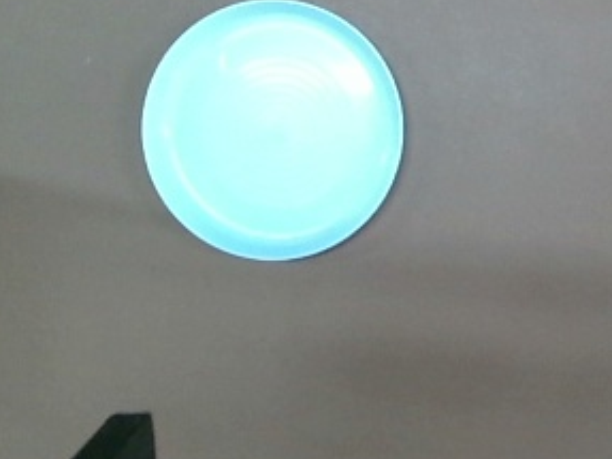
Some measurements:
By my estimate, the surface at (x=470, y=334) is 60.0 centimetres from the camera.
The surface at (x=33, y=246) has a depth from the camera of 65.1 centimetres.
In camera coordinates, the surface at (x=178, y=423) has a depth of 64.6 centimetres.
Relative to the camera, the surface at (x=444, y=109) sits at a depth of 58.7 centimetres.
